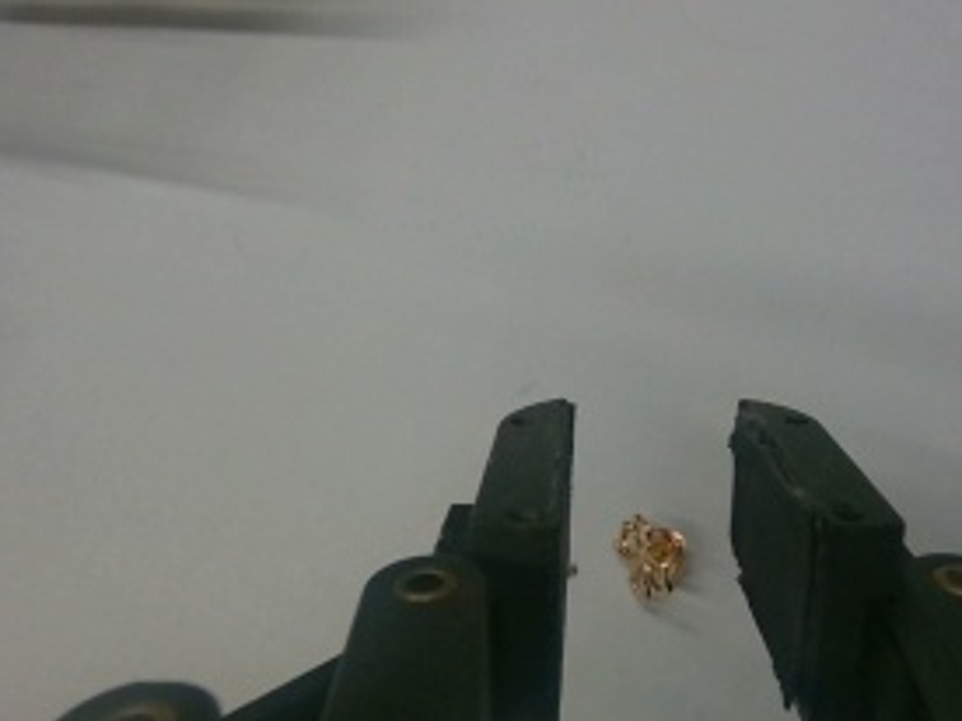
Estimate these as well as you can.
As far as I can tell, the small gold trinket is 16 centimeters from the camera.
